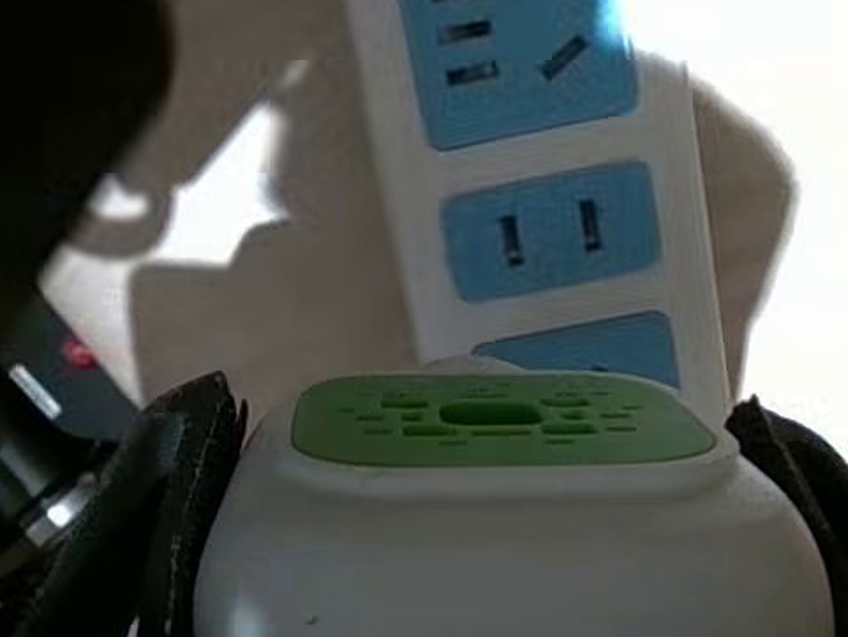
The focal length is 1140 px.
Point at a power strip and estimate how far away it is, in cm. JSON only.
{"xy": [528, 119], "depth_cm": 20.1}
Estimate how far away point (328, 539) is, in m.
0.081
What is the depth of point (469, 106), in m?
0.201
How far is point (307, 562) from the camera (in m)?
0.080
